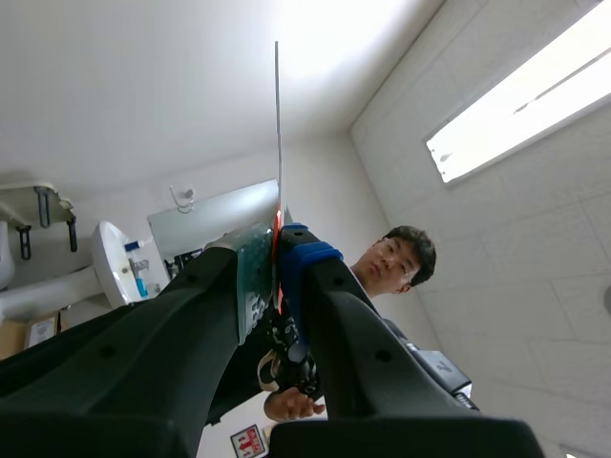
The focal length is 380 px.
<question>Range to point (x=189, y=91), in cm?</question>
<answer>About 158.9 centimetres.</answer>
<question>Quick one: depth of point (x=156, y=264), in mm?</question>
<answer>About 2267 millimetres.</answer>
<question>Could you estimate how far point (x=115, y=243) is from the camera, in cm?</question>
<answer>About 204.0 centimetres.</answer>
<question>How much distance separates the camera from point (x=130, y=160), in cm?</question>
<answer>About 199.5 centimetres.</answer>
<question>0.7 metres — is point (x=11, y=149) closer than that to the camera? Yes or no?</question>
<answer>No.</answer>
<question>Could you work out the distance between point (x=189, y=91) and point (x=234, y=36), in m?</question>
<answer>About 0.347 metres.</answer>
